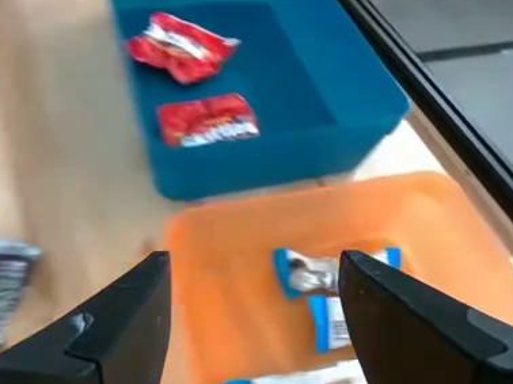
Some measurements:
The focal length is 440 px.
Query: Left/right offset of the orange tray @ (407,210) with respect to the end effector? (in millimetres) Roughly is fine.
Result: 110 mm right
Query: Left/right offset of the red candy @ (175,46) with respect to the end effector? (in millimetres) Roughly is fine.
Result: 55 mm left
Query: The red candy @ (175,46): does the gripper go up or down in its camera picture to point straight at it?
Result: up
